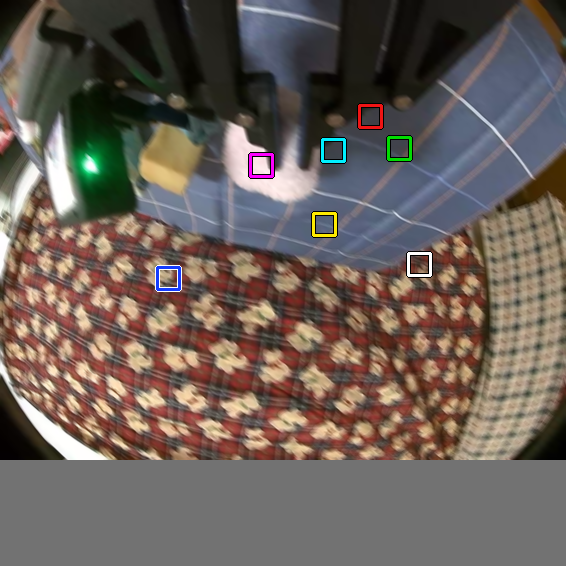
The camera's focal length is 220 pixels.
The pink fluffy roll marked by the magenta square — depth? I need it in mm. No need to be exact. 131 mm
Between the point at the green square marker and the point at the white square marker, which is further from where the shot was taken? the point at the white square marker
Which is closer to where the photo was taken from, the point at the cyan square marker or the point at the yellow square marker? the point at the cyan square marker
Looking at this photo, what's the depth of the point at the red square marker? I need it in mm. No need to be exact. 157 mm
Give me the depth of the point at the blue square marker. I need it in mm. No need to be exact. 428 mm
